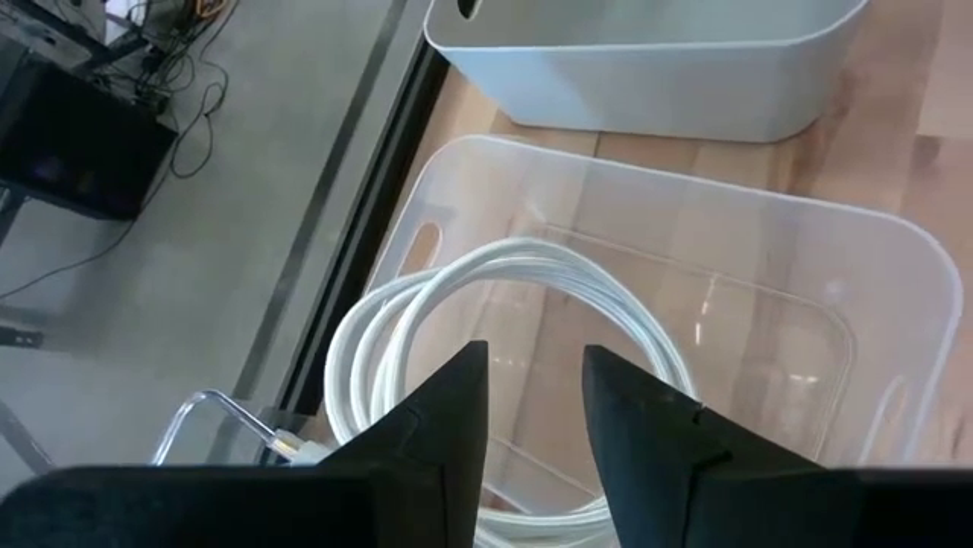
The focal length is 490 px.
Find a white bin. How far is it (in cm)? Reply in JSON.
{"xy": [707, 69], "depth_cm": 19.6}
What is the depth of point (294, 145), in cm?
184.5
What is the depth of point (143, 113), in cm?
212.0
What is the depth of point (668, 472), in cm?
6.5
